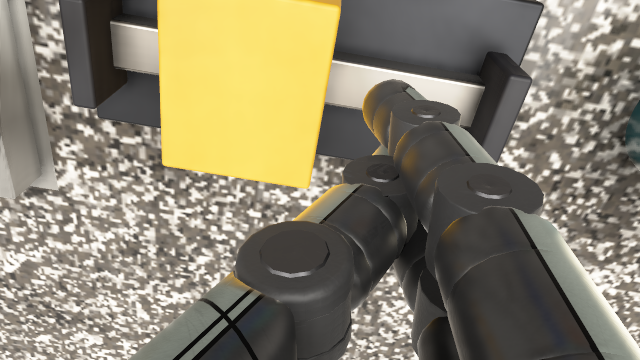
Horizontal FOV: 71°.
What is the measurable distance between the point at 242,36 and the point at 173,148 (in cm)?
6.2

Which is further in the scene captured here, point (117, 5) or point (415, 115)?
point (117, 5)

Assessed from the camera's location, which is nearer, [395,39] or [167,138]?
[167,138]

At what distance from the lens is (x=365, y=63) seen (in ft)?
0.70

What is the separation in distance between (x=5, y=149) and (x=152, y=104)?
10.4cm

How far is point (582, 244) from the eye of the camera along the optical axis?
12.73 inches

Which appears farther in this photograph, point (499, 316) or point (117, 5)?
point (117, 5)

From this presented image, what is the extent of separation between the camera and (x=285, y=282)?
7.1 centimetres

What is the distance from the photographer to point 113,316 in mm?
389

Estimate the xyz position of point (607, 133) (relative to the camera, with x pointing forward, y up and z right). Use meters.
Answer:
(0.277, 0.029, 0.178)

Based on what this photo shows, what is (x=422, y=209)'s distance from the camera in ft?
0.28

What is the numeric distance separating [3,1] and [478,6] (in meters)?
0.26

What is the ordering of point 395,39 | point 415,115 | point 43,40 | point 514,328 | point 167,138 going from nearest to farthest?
point 514,328, point 415,115, point 167,138, point 395,39, point 43,40

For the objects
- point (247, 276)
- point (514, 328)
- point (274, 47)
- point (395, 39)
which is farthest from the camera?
point (395, 39)

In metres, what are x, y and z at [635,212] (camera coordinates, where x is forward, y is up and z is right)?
(0.307, -0.022, 0.216)

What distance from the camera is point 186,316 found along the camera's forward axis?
6.6 centimetres

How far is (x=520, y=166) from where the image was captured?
0.29 meters

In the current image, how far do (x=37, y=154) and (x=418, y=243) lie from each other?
0.977 ft

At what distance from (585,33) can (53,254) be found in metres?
0.40

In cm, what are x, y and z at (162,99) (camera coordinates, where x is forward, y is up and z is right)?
(19.1, 3.4, -6.7)

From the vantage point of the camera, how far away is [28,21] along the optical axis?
0.848ft

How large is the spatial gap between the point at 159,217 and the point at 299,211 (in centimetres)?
10.4

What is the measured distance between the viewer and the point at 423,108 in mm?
106
